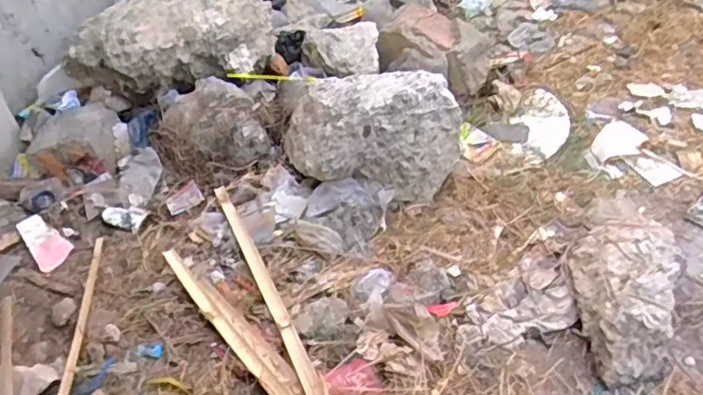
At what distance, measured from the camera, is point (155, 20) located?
129.1 cm

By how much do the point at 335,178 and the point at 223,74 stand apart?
0.389 metres

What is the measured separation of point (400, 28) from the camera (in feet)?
4.625

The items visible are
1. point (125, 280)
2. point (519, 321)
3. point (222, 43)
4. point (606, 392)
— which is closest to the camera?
point (606, 392)

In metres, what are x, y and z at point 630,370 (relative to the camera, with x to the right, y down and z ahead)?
(0.403, 0.249, 0.855)

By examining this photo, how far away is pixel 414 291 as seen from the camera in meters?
1.005

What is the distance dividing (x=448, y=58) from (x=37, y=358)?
992 mm

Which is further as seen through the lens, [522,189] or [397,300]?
[522,189]

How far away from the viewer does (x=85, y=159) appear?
129.0 cm

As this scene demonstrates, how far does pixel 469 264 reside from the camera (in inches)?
42.32

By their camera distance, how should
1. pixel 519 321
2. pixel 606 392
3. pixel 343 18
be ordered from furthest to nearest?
pixel 343 18
pixel 519 321
pixel 606 392

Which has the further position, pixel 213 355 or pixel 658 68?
pixel 658 68

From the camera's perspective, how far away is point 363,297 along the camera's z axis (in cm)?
100.6

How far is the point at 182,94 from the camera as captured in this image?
130.4 centimetres

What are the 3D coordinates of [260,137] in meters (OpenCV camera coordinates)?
(-0.189, -0.125, 1.238)

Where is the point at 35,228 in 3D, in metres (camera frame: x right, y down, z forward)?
(-0.616, 0.060, 1.156)

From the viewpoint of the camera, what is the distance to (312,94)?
47.95 inches

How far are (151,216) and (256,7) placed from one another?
1.752 feet

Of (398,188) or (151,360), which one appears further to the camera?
(398,188)

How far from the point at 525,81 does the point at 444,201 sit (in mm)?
436

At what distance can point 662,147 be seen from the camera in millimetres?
1198

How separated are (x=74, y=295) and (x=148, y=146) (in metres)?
0.391

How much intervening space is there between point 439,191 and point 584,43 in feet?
2.128
